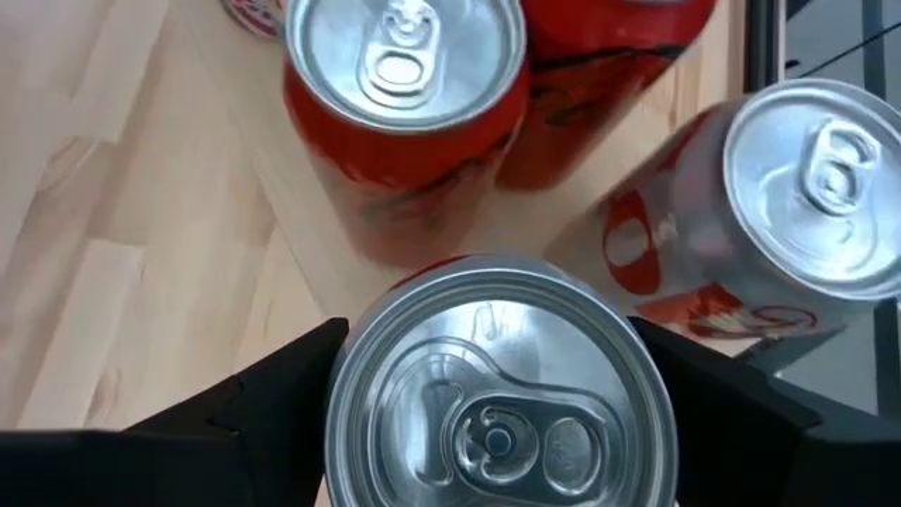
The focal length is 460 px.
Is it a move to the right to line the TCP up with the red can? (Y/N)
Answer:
N
